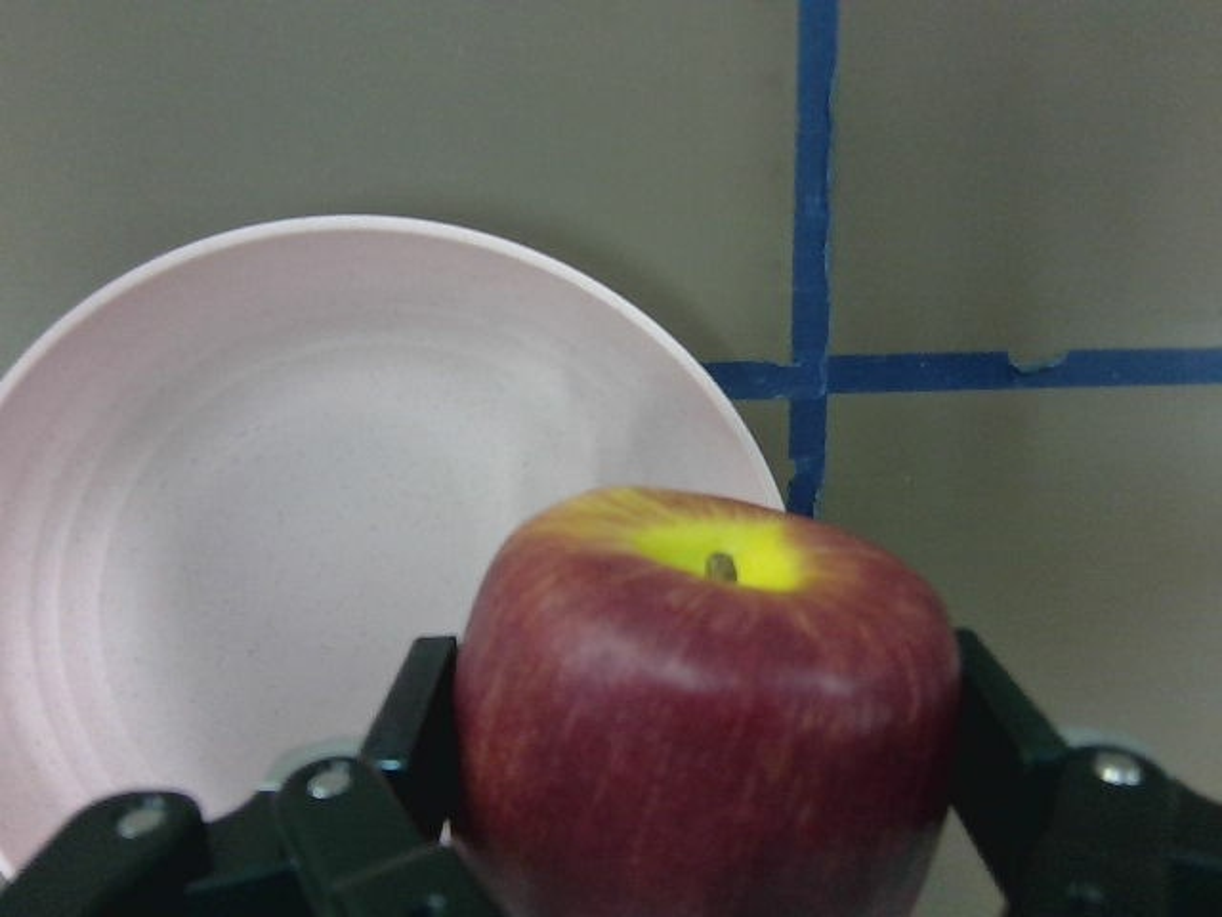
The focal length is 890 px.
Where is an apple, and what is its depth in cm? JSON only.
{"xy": [707, 686], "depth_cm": 10.3}
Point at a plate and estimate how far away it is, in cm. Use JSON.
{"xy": [277, 444], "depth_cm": 21.4}
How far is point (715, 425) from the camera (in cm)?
20.1
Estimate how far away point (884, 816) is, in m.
0.106
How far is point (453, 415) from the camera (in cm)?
21.6
